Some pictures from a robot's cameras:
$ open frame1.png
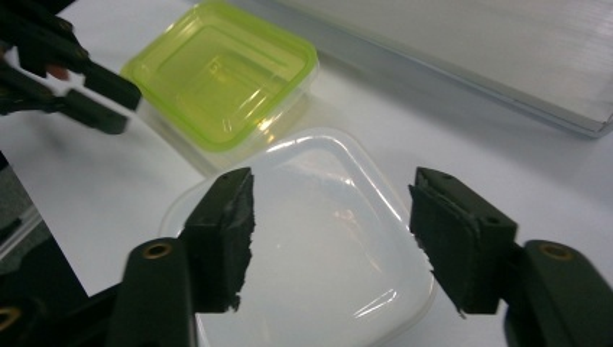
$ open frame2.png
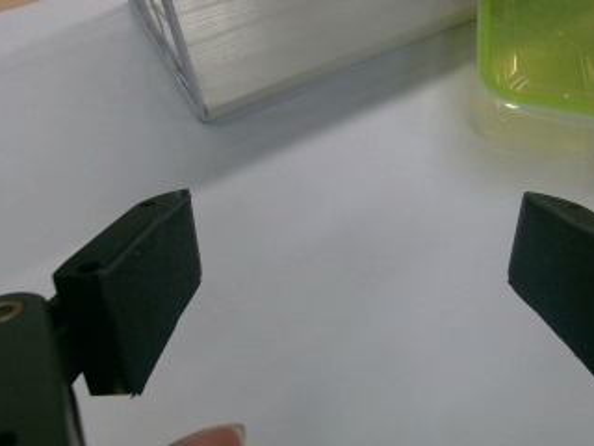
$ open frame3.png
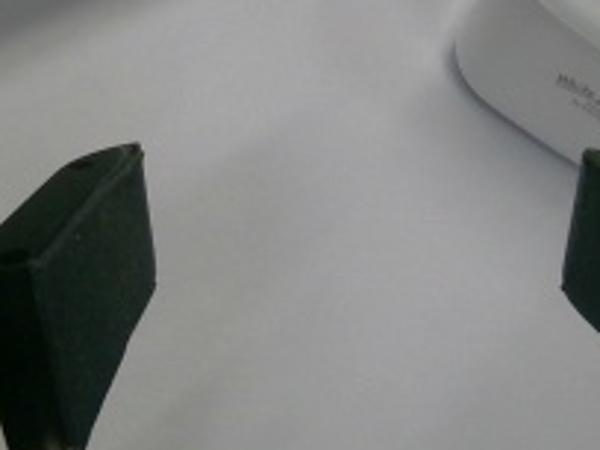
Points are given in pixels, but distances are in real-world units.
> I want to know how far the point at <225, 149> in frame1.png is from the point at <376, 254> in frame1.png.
120 millimetres
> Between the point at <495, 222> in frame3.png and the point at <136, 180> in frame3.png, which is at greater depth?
the point at <495, 222> in frame3.png
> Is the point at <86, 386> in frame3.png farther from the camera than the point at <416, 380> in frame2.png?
no
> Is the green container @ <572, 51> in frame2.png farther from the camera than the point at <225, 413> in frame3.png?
yes
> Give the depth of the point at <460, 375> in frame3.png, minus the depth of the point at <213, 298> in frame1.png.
125 millimetres
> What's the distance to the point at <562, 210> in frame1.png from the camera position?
190 millimetres
